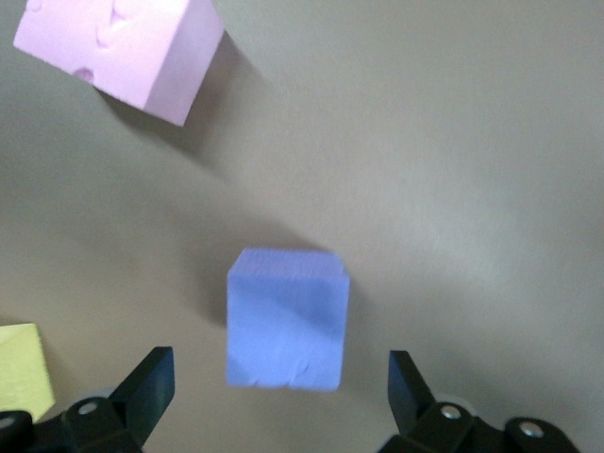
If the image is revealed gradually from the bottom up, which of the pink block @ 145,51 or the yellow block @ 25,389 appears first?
The yellow block
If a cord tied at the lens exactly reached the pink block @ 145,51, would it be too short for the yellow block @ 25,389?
Yes
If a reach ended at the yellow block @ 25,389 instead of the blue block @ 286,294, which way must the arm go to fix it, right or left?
Right
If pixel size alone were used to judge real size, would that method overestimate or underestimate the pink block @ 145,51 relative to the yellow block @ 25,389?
Overestimate
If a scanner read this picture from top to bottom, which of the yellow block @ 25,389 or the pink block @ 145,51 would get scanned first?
The pink block
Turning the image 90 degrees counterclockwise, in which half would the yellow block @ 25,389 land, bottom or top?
Bottom
